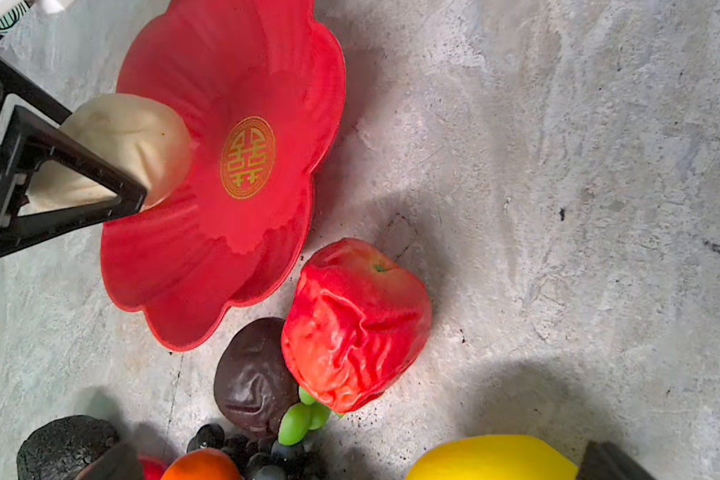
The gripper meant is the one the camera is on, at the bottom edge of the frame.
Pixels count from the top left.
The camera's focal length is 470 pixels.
end effector to the cream fruit at <126, 150> axial:
18.4 cm
required lateral move for the cream fruit at <126, 150>:
Left
